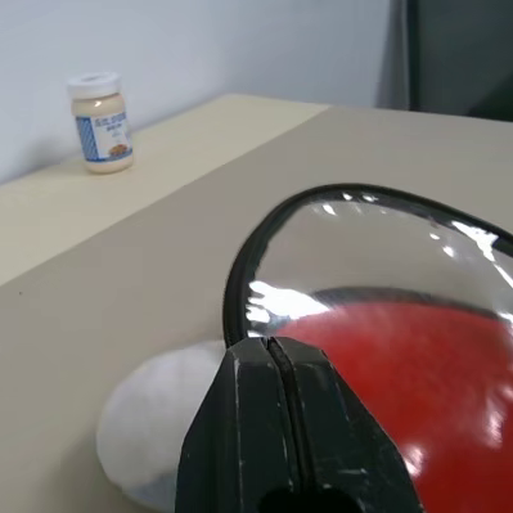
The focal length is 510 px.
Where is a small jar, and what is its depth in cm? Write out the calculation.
Pixel: (98, 103)
Endpoints: (92, 74), (111, 171)
Apparent span = √((111 - 92)² + (171 - 74)²) = 99 px
Real span ≈ 10.6 cm
Distance = focal length · real span / apparent span = 510 · 10.6 / 99 = 54.6 cm
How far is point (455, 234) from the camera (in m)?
0.232
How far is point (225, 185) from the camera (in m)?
0.528
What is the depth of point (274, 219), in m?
0.191
